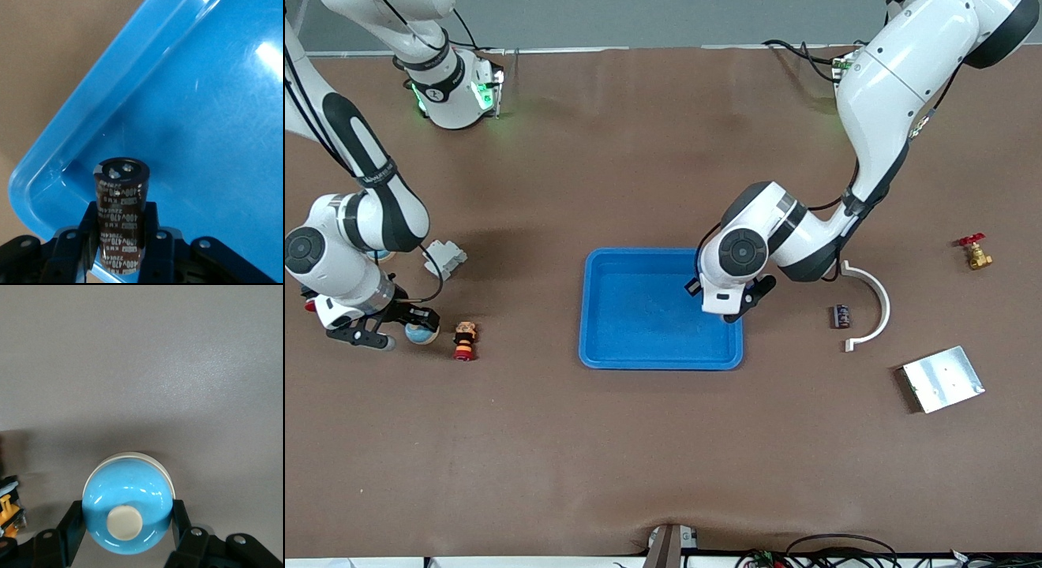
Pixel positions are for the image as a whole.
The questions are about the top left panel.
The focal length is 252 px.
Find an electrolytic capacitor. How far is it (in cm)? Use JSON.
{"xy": [120, 216], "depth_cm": 12.7}
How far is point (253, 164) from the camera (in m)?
0.156
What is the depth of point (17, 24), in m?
0.145
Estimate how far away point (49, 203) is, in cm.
17.0
